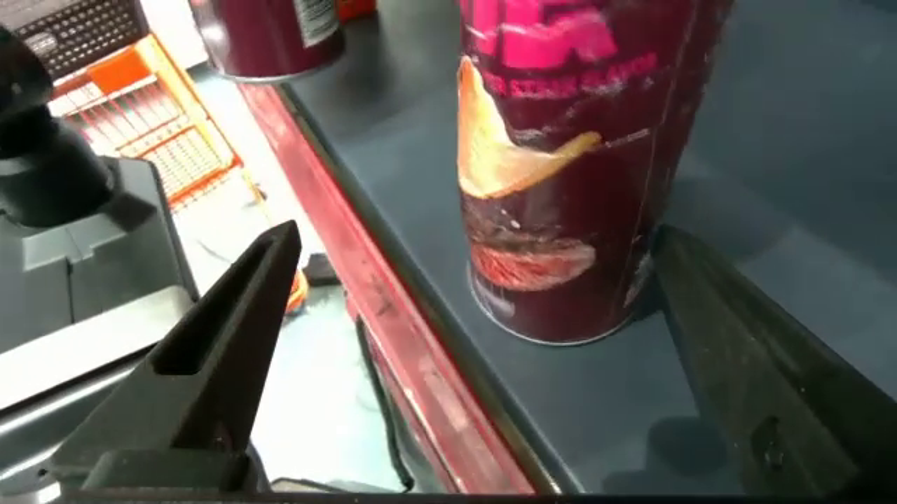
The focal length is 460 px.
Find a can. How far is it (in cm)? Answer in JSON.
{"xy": [272, 39], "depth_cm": 19.3}
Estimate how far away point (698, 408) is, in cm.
14.8
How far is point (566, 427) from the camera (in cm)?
15.1
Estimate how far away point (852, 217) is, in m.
0.181
